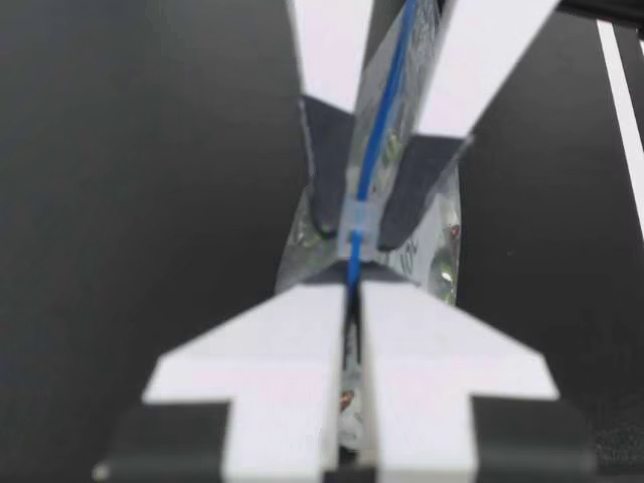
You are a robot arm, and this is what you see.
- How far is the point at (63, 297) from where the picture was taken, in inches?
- Around 11.8 in
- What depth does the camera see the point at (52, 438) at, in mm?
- Around 257 mm
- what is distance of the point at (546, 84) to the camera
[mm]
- Around 417 mm
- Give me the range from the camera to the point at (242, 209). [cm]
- Around 33.8 cm
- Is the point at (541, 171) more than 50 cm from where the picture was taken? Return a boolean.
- False
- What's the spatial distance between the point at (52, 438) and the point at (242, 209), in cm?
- Around 14.0 cm
